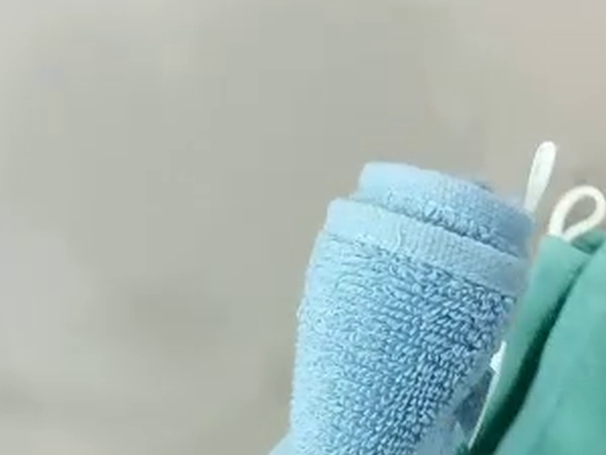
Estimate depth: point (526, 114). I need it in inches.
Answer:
Estimated at 14.7 inches.
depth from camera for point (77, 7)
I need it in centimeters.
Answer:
Roughly 51.7 centimeters.
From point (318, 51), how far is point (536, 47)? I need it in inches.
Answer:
Roughly 5.0 inches.
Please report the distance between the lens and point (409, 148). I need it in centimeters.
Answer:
I'd estimate 39.3 centimeters.
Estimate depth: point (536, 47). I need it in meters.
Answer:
Close to 0.378 meters.
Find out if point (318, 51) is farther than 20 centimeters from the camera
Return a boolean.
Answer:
true
